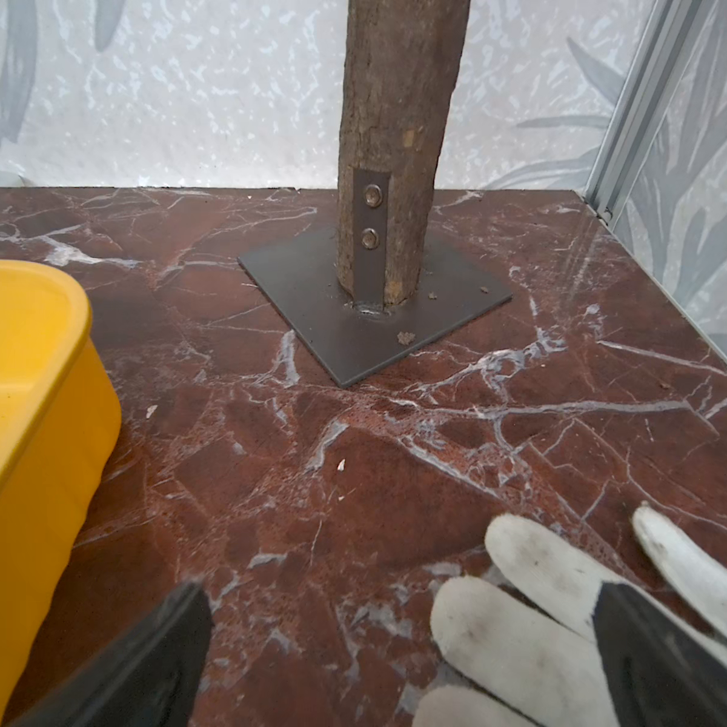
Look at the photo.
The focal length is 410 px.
Work out how much the end effector should move sideways and vertically to point at the white work glove. Answer in a sentence.
In the wrist camera view, aligning the jaws with the white work glove takes a move of 4.6 cm right and 6.3 cm down.

Ignoring left-right and up-down, how far ahead of the fingers along the approach axis is the white work glove? Answer in a sentence.
The approach depth from the fingertips to the white work glove is about 2.4 cm.

